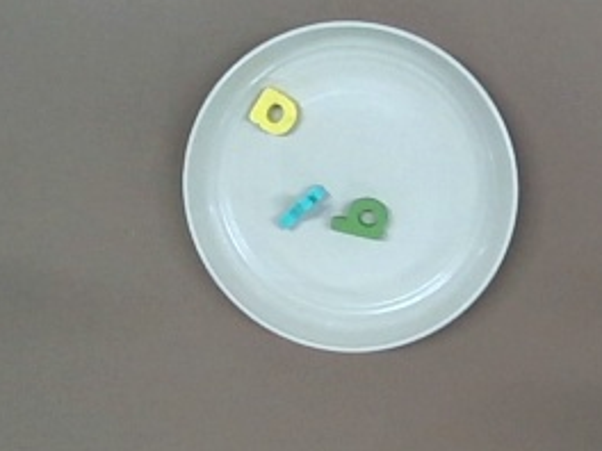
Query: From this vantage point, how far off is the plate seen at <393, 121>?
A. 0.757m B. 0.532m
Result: B
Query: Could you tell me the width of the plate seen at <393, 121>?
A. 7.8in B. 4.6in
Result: A
